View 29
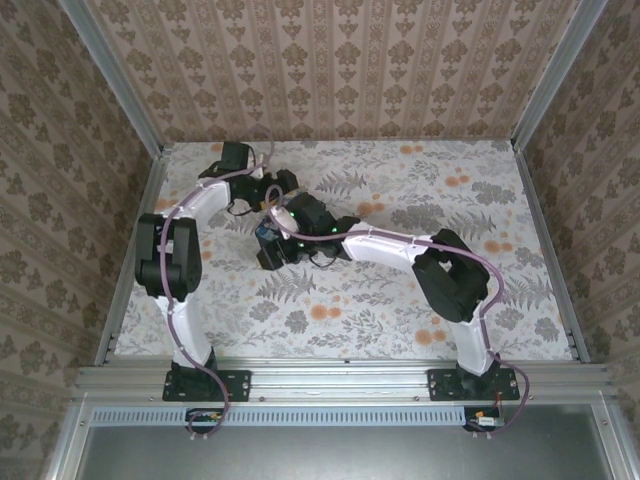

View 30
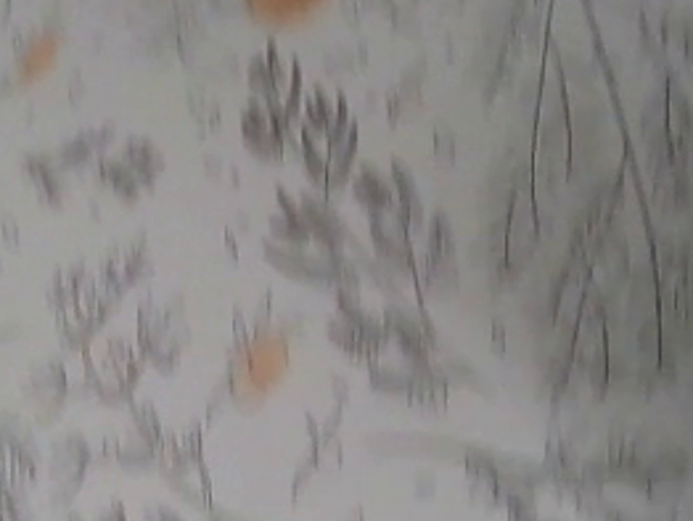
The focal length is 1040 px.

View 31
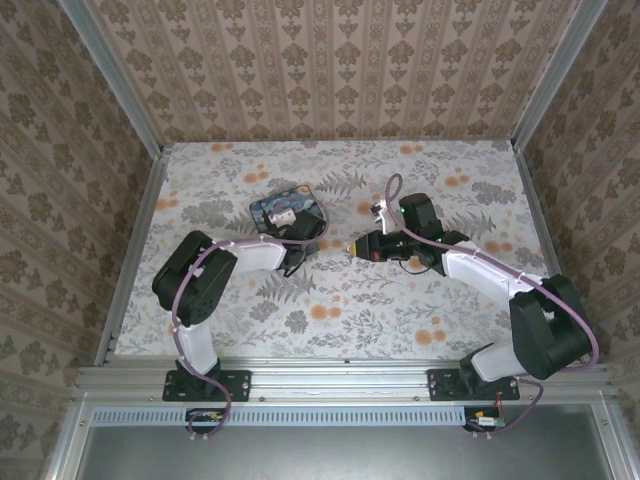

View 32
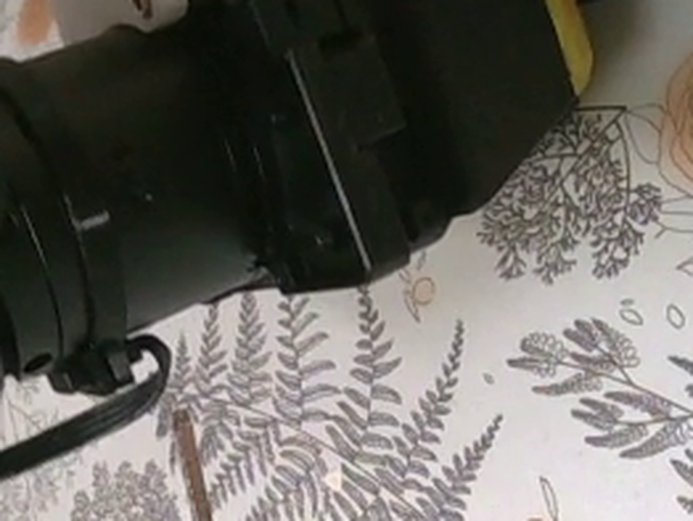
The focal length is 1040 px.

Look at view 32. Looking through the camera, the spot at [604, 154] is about ten inches away.
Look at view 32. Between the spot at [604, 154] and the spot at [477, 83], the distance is two inches.
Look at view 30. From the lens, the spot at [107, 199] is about eleven inches away.
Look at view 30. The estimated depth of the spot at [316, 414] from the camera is nine inches.
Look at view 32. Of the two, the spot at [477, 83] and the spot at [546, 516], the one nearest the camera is the spot at [477, 83].
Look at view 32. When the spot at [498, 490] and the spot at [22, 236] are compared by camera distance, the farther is the spot at [498, 490].
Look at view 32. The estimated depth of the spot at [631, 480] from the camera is nine inches.
